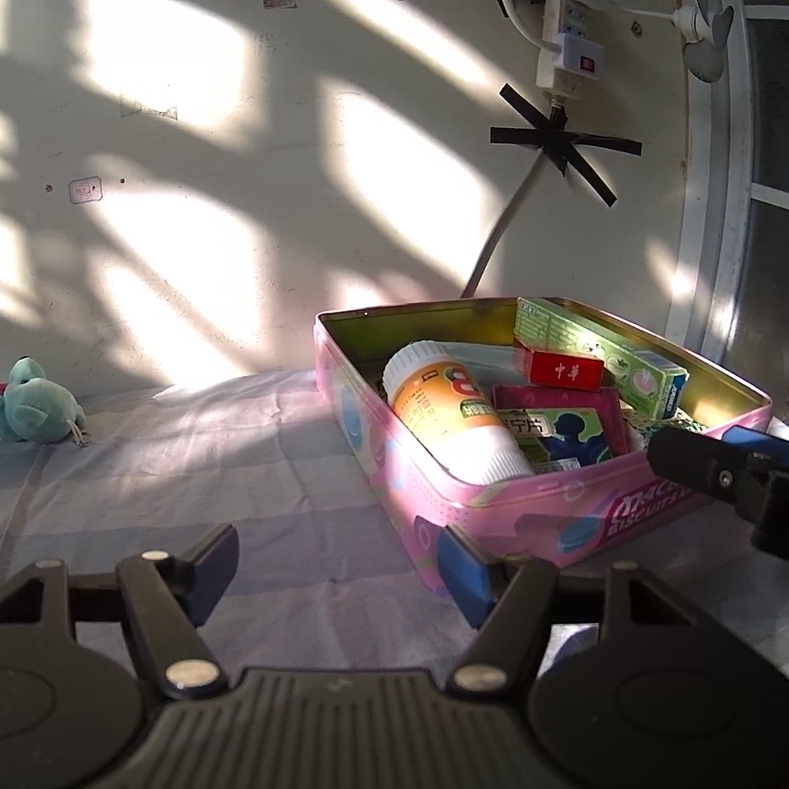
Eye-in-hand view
distance from camera to the bed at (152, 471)?
Options: 50.1 cm | 35.2 cm
35.2 cm

Can the hand, opened 8 cm, get around the smooth plastic pill bottle?
Options: Yes | No
Yes

Roughly how far is the fuzzy teal plush toy at (28, 412) from the bed in the actual scene?
Options: 12.2 cm | 47.6 cm | 24.1 cm | 94.0 cm
12.2 cm

farther from camera: the small red cardboard pack or the rigid pink biscuit tin?
Options: the rigid pink biscuit tin | the small red cardboard pack
the small red cardboard pack

